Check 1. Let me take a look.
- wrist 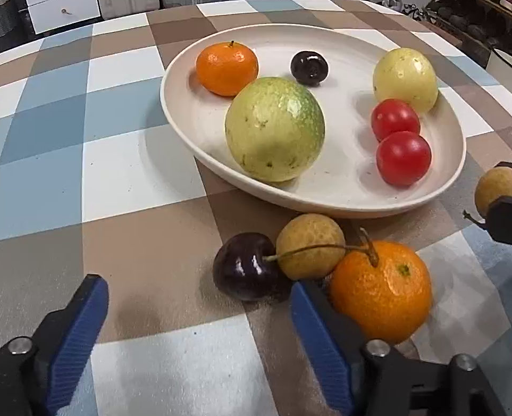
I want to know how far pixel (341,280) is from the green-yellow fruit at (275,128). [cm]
7.8
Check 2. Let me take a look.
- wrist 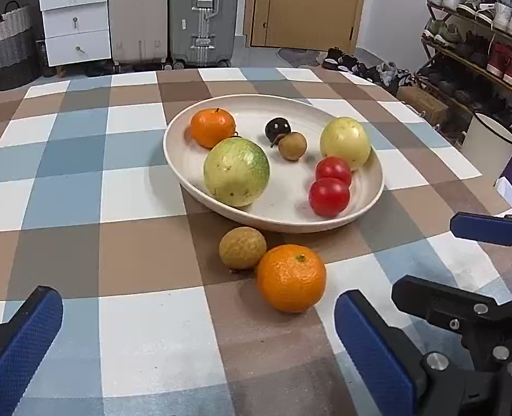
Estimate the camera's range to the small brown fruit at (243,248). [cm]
23.2
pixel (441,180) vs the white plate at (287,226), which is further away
pixel (441,180)
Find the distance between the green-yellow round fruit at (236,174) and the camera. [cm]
25.7
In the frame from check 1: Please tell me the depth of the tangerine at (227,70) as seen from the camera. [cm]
22.9
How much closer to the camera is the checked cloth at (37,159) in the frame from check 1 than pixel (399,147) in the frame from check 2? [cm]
23.8
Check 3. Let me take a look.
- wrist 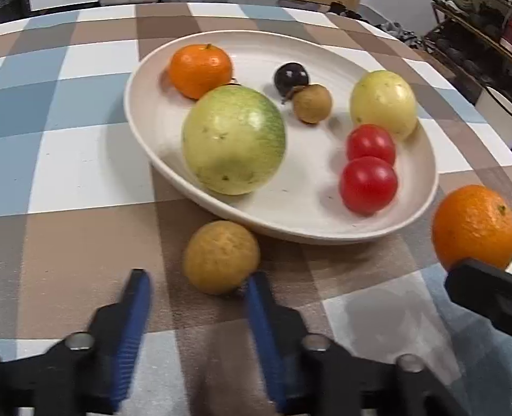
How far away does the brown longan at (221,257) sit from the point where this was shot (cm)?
13.6
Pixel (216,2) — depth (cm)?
156.6
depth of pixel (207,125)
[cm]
15.1
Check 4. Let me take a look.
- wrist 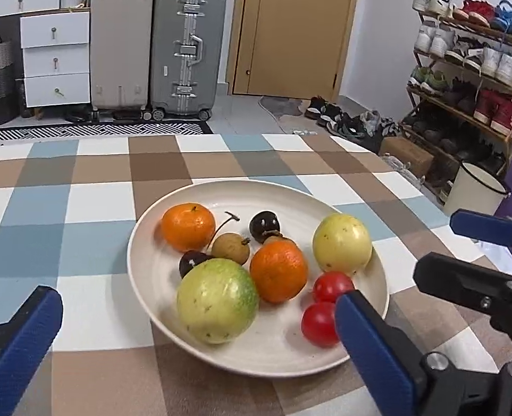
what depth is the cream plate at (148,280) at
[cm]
25.0
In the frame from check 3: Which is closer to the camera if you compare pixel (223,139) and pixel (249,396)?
pixel (249,396)
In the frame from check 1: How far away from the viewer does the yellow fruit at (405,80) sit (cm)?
21.5
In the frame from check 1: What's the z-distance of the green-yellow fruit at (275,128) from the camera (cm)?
15.9
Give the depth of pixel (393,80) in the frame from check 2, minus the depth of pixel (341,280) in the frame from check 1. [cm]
183.8
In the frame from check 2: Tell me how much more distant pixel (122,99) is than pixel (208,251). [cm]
17.1
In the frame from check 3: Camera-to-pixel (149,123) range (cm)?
20.3
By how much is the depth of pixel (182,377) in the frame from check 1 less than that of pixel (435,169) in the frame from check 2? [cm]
28.4
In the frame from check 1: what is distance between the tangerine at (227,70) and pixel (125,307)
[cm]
17.8
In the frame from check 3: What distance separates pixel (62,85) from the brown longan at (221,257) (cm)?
21.8
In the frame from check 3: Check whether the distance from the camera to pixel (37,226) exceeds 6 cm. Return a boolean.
True
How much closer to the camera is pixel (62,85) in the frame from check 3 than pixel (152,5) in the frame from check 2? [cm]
127.7
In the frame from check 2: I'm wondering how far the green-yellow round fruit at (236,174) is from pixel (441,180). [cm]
30.5
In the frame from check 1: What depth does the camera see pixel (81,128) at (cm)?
22.5
